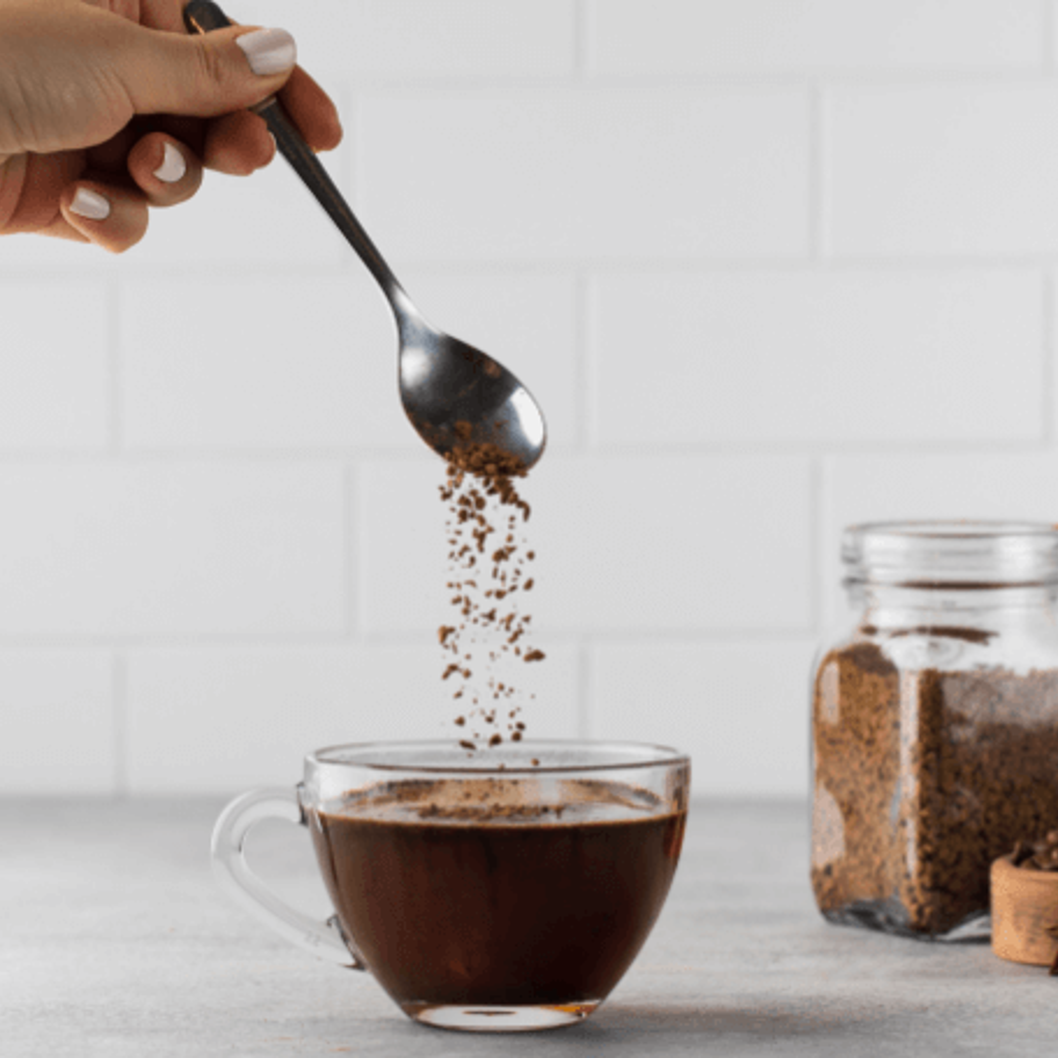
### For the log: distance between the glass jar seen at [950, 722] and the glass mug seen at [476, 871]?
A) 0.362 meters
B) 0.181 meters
B

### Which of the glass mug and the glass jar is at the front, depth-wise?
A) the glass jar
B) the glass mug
B

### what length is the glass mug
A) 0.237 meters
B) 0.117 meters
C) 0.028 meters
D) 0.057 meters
B

